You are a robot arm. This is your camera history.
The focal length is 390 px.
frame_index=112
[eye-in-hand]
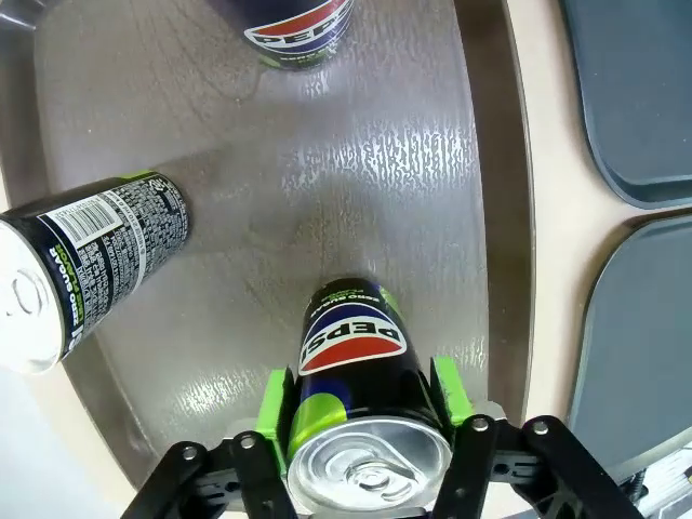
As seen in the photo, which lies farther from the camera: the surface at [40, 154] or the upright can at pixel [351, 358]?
The surface at [40, 154]

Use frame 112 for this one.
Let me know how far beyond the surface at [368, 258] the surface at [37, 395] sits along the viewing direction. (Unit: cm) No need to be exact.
~3cm

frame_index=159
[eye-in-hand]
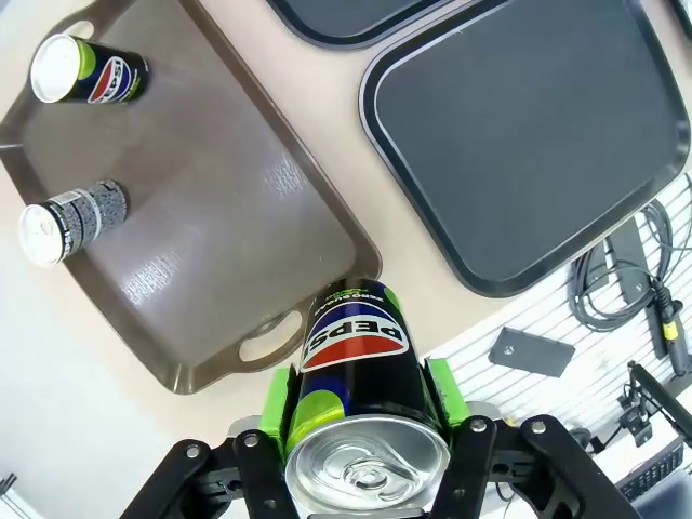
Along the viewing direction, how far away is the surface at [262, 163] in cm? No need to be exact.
~34cm

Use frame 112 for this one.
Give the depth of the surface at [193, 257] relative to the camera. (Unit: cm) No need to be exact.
~20cm

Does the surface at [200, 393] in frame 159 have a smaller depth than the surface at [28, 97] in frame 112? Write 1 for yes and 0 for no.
0

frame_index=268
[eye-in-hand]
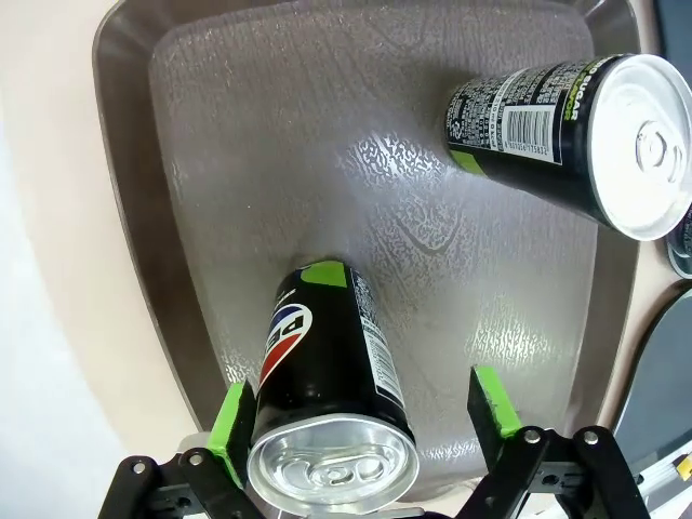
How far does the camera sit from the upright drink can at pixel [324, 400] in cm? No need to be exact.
~10cm

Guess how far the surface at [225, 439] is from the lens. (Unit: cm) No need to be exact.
~10cm

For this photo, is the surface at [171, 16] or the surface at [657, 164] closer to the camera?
The surface at [657, 164]

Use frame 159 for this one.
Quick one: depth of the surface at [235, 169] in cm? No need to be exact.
~34cm

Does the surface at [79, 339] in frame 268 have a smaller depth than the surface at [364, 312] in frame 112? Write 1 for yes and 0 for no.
0

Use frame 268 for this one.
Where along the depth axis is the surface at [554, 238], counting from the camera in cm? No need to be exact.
~21cm

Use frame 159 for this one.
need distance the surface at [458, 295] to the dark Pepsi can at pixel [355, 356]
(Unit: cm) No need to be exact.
~28cm

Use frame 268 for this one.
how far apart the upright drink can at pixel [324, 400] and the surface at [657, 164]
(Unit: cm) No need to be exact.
~11cm

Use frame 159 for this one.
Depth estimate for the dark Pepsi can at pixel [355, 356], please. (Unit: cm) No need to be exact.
~13cm

